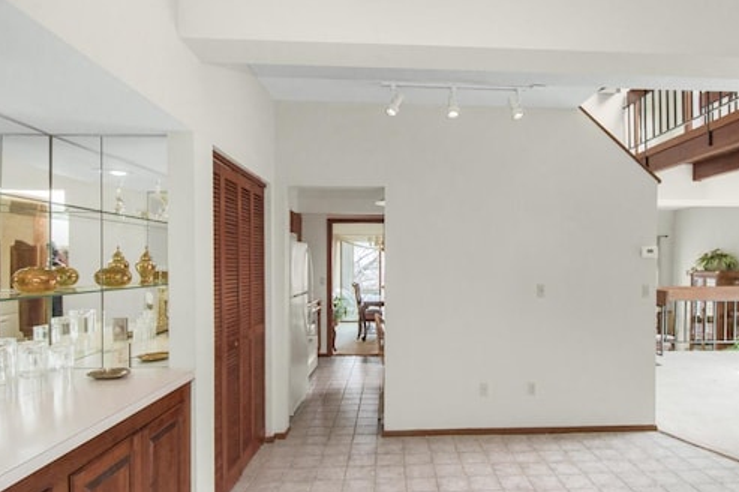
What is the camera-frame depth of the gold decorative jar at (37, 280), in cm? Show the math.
Edge pixels: (12, 280), (56, 279)
Actual span across the line of sight ≈ 16.9 cm
Span in pixels = √((56 − 12)² + (280 − 279)²) = 44 px
Focal length ≈ 520 px
Depth = focal length × actual span / span in pixels = 520 × 16.9 / 44 = 199.7 cm
